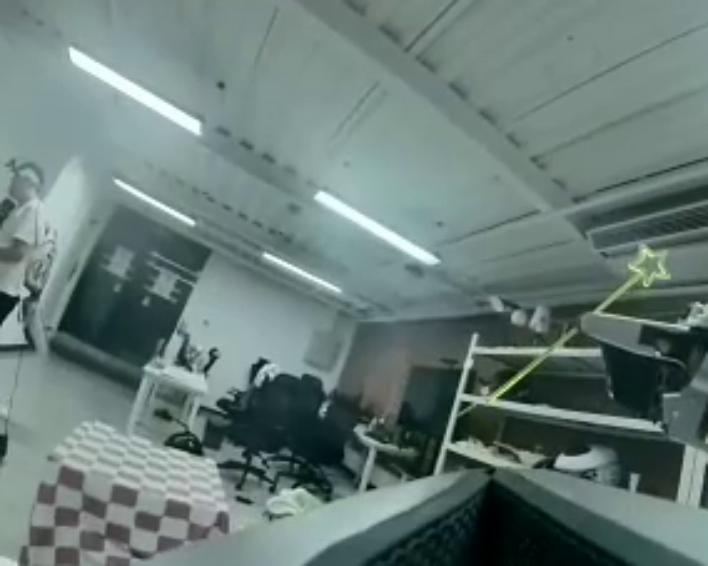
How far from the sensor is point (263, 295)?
5828 millimetres

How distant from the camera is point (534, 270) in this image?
354.2cm

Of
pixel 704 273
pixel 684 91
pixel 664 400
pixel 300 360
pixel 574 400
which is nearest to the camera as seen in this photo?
pixel 664 400

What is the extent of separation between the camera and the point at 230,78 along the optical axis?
2.800m

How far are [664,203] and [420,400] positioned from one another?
3.193 m

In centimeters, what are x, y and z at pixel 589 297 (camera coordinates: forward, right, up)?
(294.9, 210.4, -13.2)

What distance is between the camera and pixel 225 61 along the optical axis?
2640mm

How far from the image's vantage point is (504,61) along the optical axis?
66.44 inches

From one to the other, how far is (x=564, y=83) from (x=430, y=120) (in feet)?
3.081

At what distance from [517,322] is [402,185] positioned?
1.536 metres

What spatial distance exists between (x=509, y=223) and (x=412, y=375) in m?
2.293

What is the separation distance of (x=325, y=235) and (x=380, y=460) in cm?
288.5

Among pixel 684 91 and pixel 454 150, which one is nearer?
pixel 684 91

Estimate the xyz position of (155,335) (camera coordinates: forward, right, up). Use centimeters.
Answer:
(600.9, -313.4, -78.5)

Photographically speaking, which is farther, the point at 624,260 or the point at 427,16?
the point at 624,260

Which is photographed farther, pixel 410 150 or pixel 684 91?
pixel 410 150

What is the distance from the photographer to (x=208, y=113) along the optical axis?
3402 millimetres

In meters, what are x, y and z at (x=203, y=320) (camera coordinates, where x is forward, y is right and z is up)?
(5.709, -2.221, -0.529)

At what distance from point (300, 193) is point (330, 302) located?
236.1 cm

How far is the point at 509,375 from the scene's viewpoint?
9.540ft

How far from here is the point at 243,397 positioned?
16.898 ft

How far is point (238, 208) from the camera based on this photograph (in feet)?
17.549

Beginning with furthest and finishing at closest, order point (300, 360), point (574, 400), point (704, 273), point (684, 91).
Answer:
point (300, 360) → point (574, 400) → point (704, 273) → point (684, 91)
